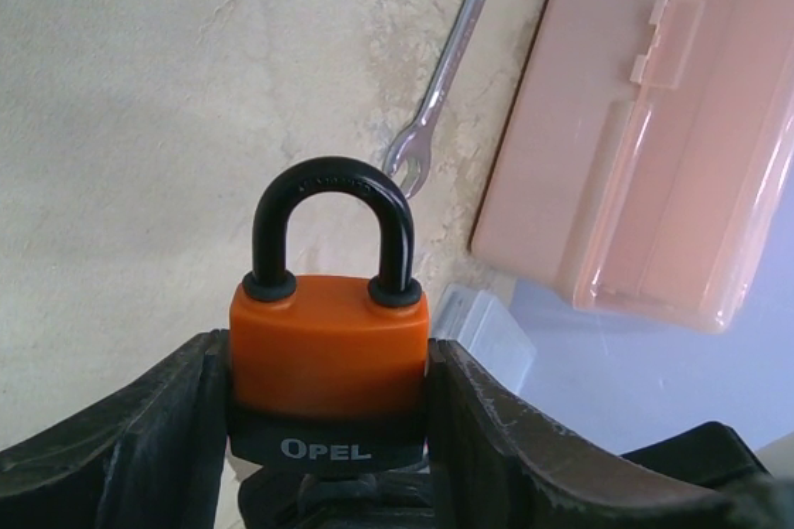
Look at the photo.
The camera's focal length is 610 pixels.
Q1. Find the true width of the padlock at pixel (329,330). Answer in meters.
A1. about 0.040 m

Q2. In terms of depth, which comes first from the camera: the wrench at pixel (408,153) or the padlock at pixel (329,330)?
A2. the padlock

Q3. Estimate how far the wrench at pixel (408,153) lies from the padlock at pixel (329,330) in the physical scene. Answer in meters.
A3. about 0.309 m

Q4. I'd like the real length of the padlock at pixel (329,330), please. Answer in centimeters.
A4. about 6.8 cm

